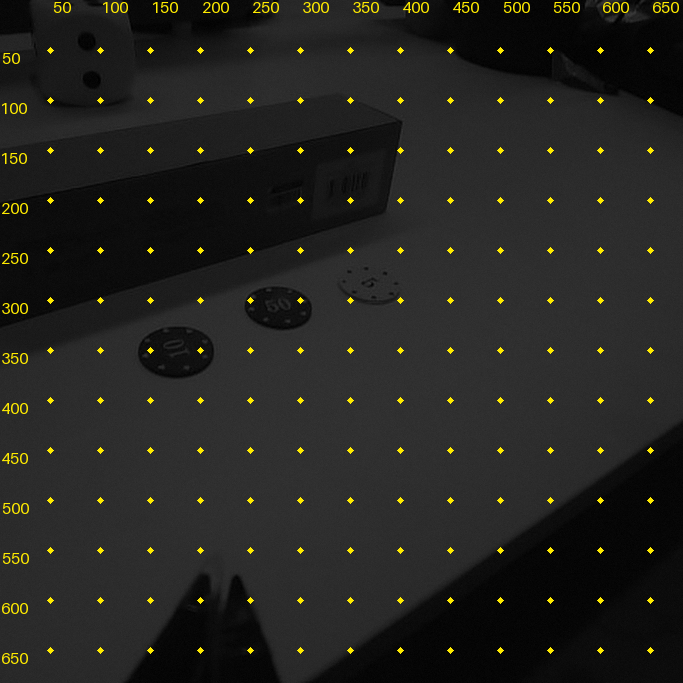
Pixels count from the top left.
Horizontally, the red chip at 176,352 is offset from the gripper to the left.
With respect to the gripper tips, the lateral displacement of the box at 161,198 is 2.3 inches left.
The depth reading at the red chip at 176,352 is 13.1 inches.
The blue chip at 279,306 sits 11.1 inches from the gripper's fingertips.
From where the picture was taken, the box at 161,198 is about 14.1 inches away.
